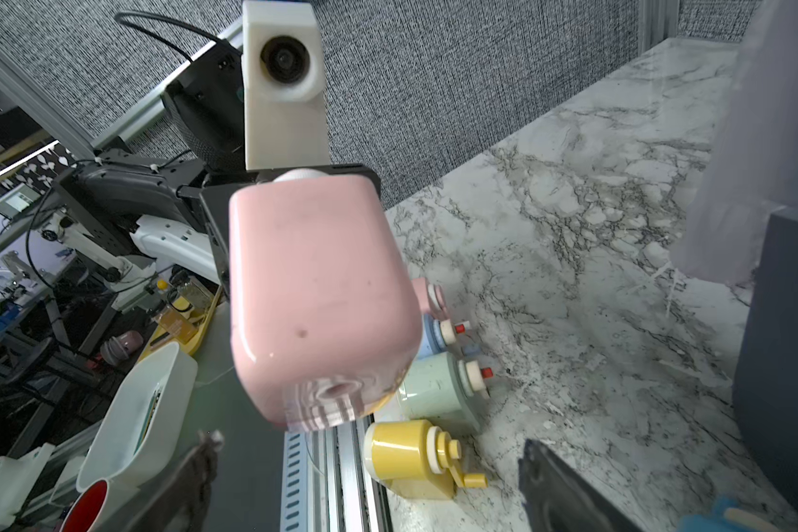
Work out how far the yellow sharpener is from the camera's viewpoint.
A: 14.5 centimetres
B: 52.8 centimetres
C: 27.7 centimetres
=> C
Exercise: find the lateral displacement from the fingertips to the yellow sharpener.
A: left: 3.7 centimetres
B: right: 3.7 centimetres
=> B
